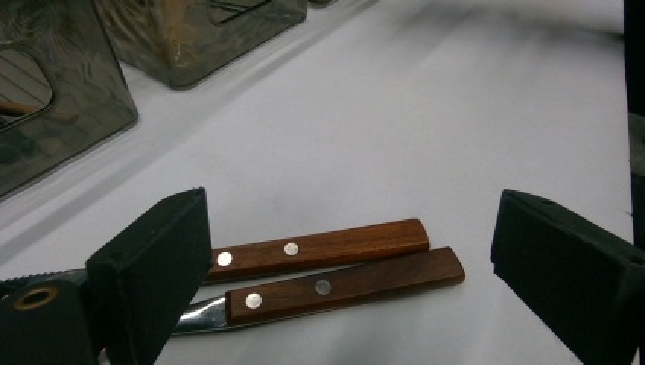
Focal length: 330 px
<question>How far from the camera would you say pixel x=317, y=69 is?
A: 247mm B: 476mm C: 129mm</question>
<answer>A</answer>
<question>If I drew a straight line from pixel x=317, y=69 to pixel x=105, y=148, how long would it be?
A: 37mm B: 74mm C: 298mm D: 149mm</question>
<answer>D</answer>
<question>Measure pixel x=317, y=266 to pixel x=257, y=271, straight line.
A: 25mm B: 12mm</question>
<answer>A</answer>
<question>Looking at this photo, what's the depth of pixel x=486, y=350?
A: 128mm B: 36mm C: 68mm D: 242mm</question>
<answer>A</answer>
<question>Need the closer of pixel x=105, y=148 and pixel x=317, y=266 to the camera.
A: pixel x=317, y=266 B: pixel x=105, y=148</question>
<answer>A</answer>
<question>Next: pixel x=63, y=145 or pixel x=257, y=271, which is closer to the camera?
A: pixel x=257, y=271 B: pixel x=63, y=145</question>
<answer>A</answer>
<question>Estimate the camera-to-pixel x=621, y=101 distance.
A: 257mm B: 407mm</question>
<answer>A</answer>
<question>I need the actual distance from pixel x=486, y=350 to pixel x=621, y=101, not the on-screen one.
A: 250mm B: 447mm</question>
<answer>A</answer>
